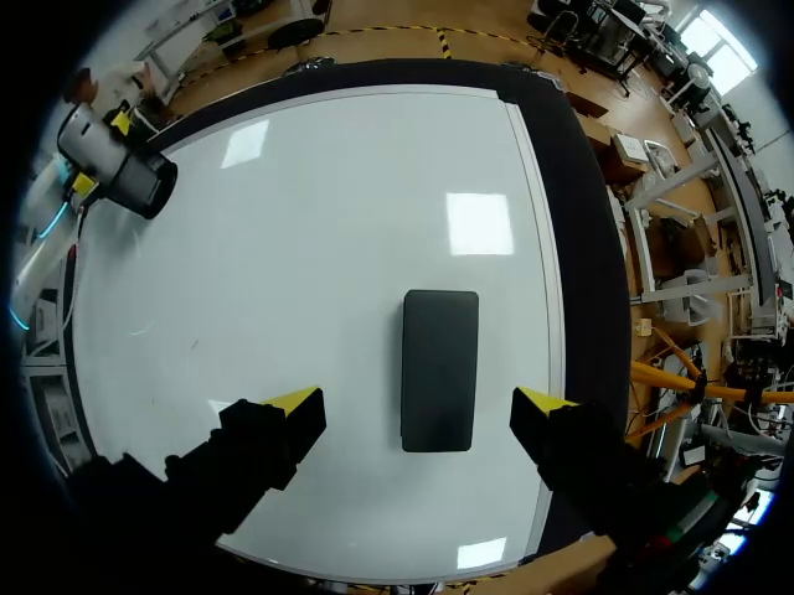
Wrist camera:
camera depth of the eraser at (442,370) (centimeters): 16
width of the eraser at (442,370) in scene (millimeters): 46
